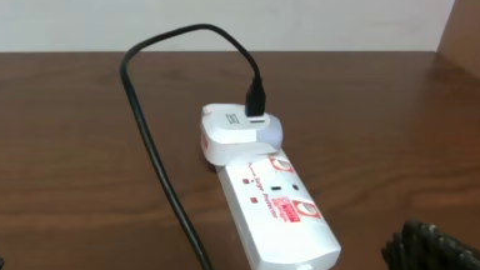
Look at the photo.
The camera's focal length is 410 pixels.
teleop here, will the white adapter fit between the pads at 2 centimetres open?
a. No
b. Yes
a. No

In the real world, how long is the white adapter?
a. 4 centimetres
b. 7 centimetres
b. 7 centimetres

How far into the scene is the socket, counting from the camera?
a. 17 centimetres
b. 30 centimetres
b. 30 centimetres

